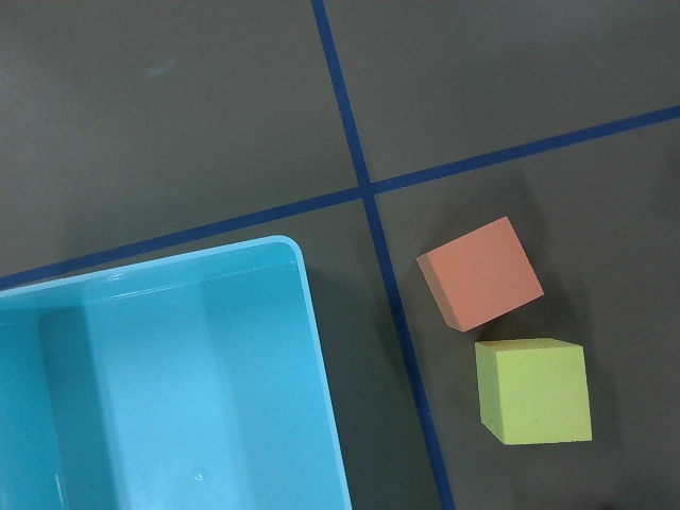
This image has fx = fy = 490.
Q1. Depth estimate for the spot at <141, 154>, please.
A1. around 0.414 meters

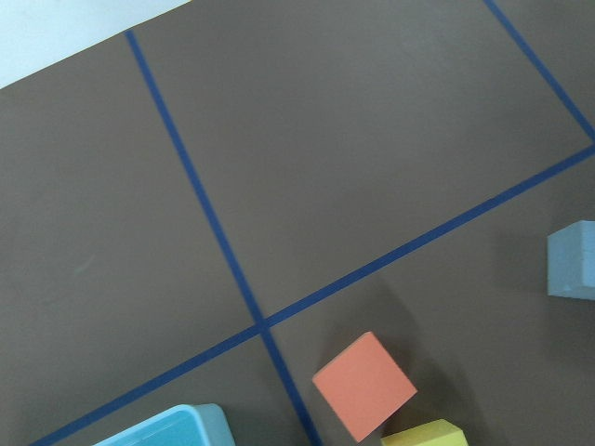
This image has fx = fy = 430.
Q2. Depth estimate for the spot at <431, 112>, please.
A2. around 0.480 meters

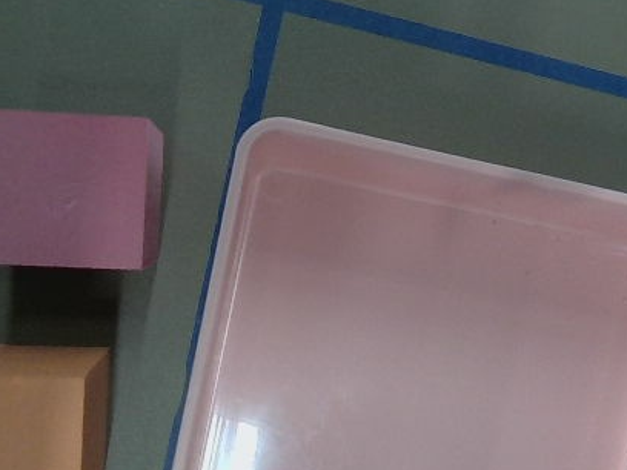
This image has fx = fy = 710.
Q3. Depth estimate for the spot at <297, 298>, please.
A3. around 0.345 meters

